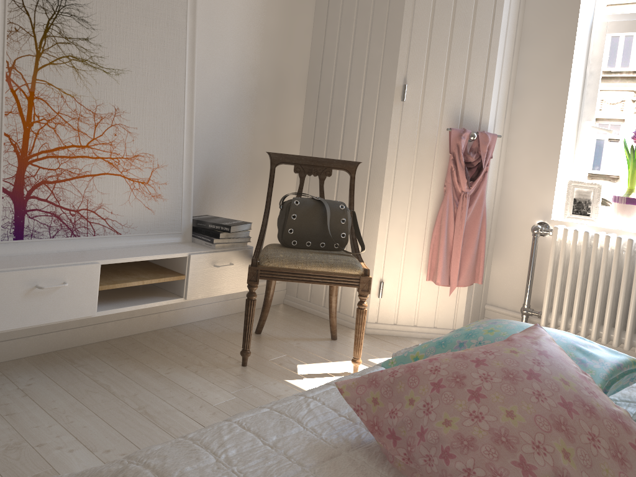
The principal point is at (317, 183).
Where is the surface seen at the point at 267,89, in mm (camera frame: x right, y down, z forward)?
(-274, -509, 2962)

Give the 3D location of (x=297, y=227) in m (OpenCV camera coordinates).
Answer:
(-0.09, 0.19, 2.40)

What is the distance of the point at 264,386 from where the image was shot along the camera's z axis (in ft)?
6.93

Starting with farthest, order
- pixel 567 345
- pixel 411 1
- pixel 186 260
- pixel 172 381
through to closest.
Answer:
pixel 411 1
pixel 186 260
pixel 172 381
pixel 567 345

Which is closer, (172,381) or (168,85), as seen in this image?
(172,381)

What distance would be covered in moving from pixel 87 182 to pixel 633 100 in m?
2.72

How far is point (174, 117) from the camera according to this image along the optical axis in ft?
7.97

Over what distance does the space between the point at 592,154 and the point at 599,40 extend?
0.63 meters

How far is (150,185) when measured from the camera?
7.68ft

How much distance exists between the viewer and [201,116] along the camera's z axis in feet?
8.70

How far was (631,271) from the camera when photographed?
2603mm

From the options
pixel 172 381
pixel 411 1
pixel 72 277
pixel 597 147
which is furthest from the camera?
pixel 597 147

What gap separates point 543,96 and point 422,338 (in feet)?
4.76

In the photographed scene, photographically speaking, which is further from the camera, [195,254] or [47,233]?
[195,254]

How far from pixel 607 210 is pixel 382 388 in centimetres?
261

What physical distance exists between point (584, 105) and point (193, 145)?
216 cm

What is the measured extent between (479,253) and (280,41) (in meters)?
1.56

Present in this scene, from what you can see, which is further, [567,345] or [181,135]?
[181,135]

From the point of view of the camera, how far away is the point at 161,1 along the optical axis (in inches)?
93.4

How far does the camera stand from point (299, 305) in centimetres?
317

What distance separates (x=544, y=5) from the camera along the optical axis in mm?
2972

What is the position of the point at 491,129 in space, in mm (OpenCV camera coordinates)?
(918, -285, 2898)

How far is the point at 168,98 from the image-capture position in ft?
7.88
